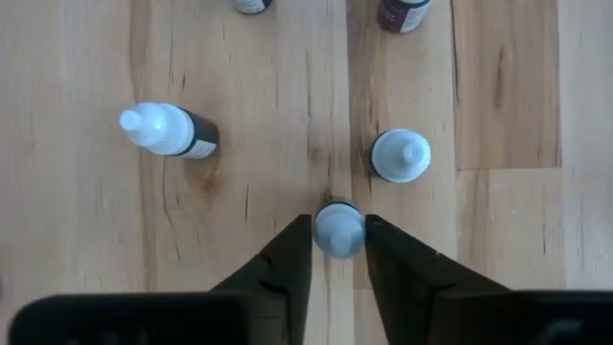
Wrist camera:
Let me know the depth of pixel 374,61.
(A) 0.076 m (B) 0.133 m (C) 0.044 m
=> (B) 0.133 m
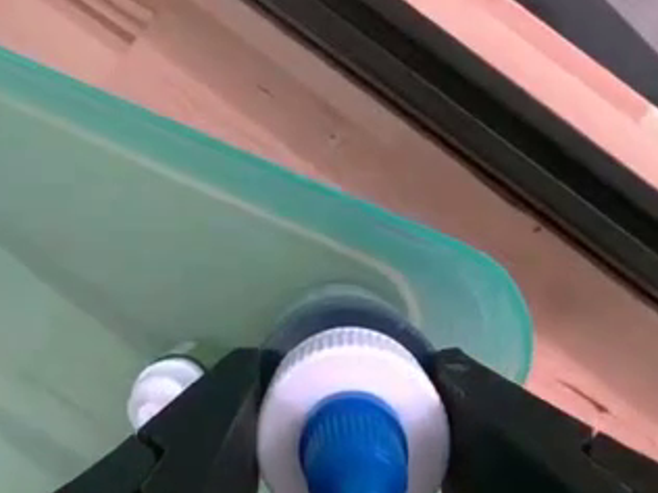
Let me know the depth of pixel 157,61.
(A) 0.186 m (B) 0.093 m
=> (A) 0.186 m
